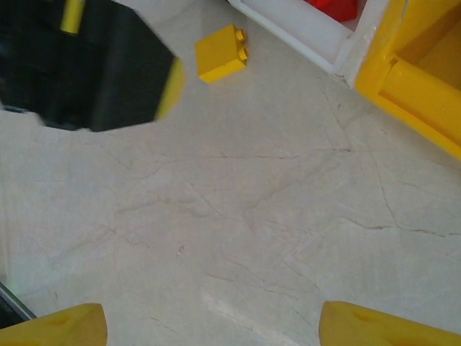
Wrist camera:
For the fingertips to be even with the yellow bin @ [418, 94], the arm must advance 10.1 cm.
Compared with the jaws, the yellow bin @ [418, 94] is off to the right.
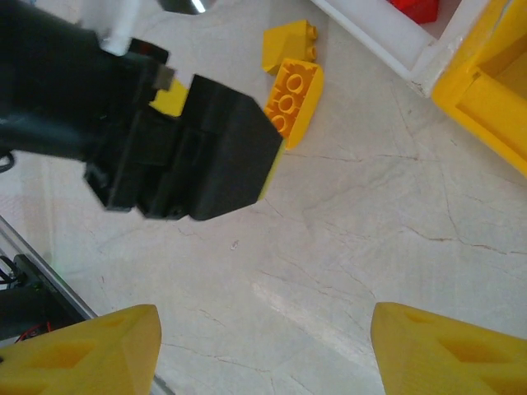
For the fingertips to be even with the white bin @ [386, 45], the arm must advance 14.7 cm.
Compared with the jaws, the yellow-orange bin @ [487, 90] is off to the right.
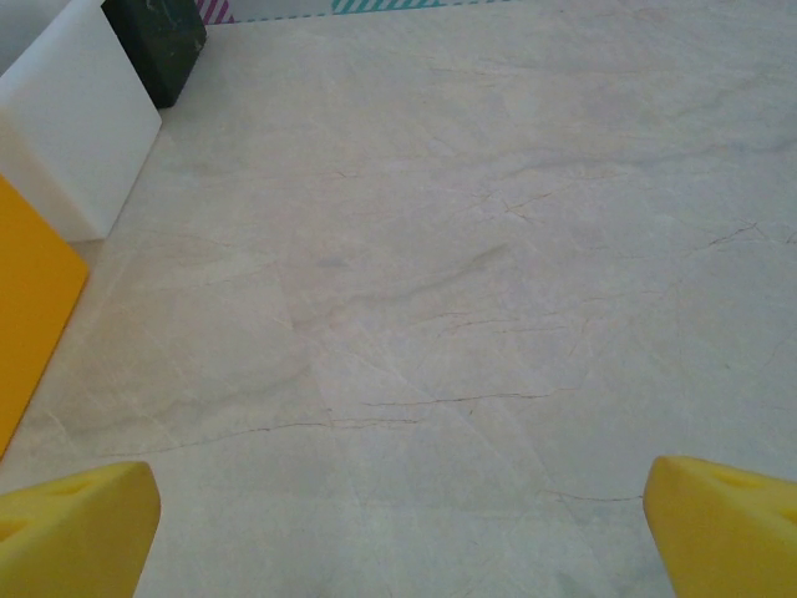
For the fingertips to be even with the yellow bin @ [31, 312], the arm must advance 10.0 cm.
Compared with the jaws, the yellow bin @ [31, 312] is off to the left.
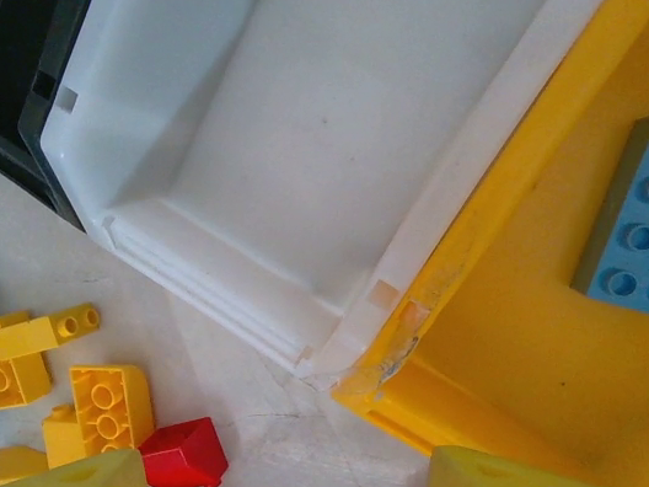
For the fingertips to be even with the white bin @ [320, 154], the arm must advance 14.1 cm.
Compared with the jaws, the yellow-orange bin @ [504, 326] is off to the right.
